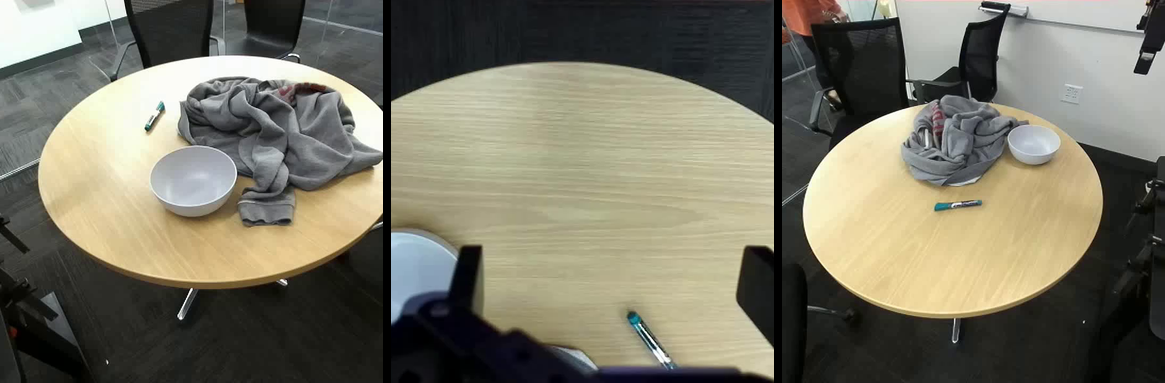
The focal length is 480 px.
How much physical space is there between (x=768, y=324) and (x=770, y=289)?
0.036 feet

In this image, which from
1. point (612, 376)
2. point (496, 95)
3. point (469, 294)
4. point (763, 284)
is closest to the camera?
point (612, 376)

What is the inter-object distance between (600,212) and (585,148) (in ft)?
0.272

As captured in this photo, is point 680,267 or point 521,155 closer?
point 521,155

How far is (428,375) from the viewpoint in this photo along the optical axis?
10.9 cm

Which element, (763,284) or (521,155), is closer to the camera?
(763,284)

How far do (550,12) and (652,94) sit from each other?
91.3 centimetres

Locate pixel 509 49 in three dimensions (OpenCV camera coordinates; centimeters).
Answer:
(-21.3, -41.0, 137.3)

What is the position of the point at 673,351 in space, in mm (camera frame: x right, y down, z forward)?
(123, 219, 664)

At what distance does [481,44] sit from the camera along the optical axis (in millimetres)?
1359

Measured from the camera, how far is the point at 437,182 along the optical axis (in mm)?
555

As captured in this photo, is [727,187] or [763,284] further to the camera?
[727,187]

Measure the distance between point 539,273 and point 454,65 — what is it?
950 mm

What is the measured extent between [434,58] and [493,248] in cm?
94.5

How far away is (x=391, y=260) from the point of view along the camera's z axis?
0.571 m

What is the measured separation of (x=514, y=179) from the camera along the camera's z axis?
56.5 cm

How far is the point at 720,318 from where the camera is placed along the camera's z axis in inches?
25.77

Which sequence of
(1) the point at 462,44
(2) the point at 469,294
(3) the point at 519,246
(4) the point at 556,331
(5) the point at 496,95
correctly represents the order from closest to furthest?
(2) the point at 469,294 → (5) the point at 496,95 → (3) the point at 519,246 → (4) the point at 556,331 → (1) the point at 462,44

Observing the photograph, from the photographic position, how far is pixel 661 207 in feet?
1.961

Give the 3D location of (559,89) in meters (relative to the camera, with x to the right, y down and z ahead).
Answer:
(-0.027, -0.114, 0.540)

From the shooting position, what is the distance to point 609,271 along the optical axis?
617 millimetres

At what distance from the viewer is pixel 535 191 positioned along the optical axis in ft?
1.880

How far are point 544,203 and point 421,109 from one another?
0.182m
